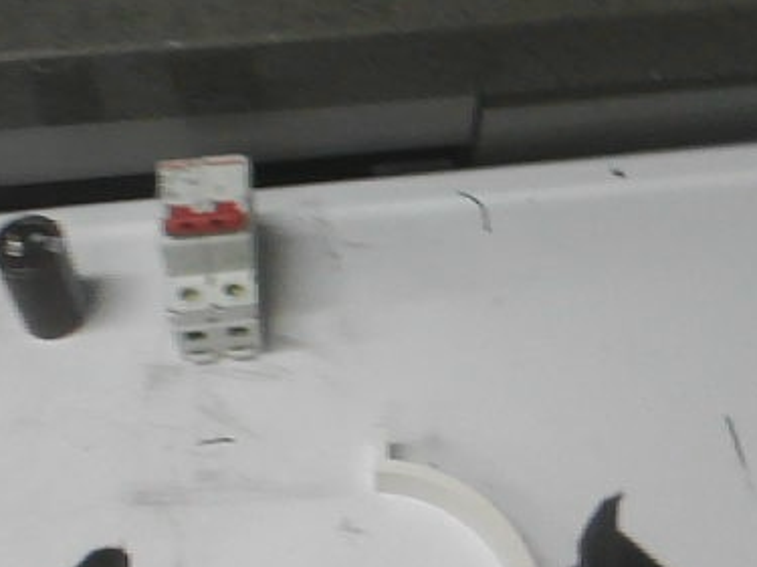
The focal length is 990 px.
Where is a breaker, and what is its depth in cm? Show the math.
Location: (206, 194)
Opposite edges: (203, 157), (217, 357)
Apparent span = √((217 - 203)² + (357 - 157)²) = 200 px
Real span ≈ 8.4 cm
Distance = focal length · real span / apparent span = 990 · 8.4 / 200 = 41.6 cm
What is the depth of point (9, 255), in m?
0.40
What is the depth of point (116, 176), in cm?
47.4
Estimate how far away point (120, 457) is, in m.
0.41
